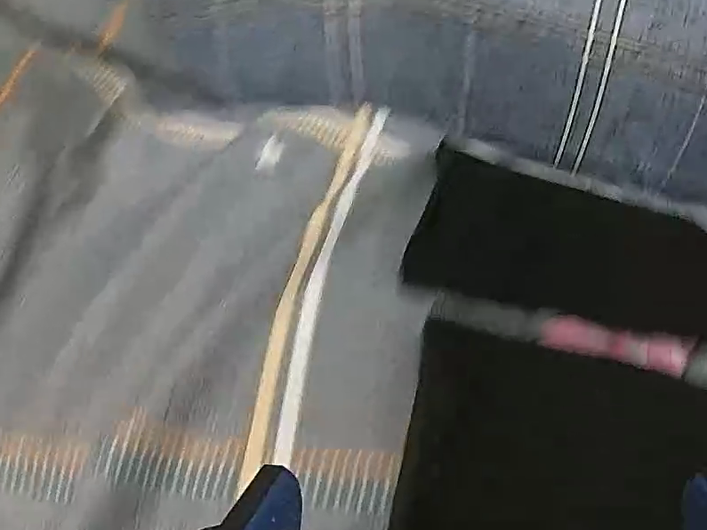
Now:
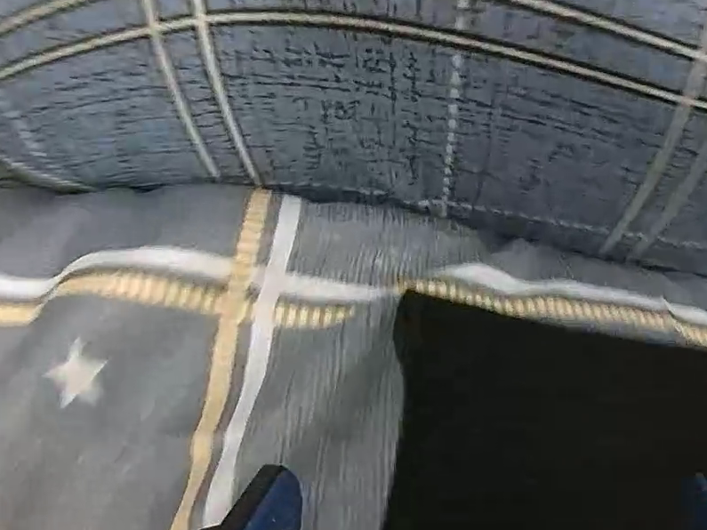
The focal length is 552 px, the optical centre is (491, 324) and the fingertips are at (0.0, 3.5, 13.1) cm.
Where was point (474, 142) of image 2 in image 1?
[479, 82]
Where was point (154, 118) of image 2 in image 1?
[310, 53]
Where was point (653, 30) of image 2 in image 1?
[566, 23]
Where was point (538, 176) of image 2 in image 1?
[512, 104]
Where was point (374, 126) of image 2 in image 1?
[429, 68]
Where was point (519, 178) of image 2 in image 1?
[502, 105]
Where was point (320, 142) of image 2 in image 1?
[400, 75]
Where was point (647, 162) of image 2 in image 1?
[571, 98]
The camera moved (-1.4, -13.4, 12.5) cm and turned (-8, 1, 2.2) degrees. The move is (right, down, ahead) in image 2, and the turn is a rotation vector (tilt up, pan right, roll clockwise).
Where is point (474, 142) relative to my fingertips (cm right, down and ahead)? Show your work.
Same point in image 1: (479, 82)
Lens distortion: too large to triangulate
Depth by eye ≈ 16.5 cm
Right of the camera ≈ -0.5 cm
Down from the camera ≈ -5.6 cm
Offset = (right, down, depth) - fingertips = (-0.5, -5.6, 16.5) - (0.0, 3.5, 13.1) = (-0.5, -9.1, 3.4) cm
Between the fingers? no
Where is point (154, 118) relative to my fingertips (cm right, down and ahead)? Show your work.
Same point in image 1: (310, 53)
Lens distortion: too large to triangulate
Depth by eye ≈ 14.1 cm
Right of the camera ≈ -10.6 cm
Down from the camera ≈ -6.5 cm
Offset = (right, down, depth) - fingertips = (-10.6, -6.5, 14.1) - (0.0, 3.5, 13.1) = (-10.6, -10.0, 1.0) cm
Between the fingers? no
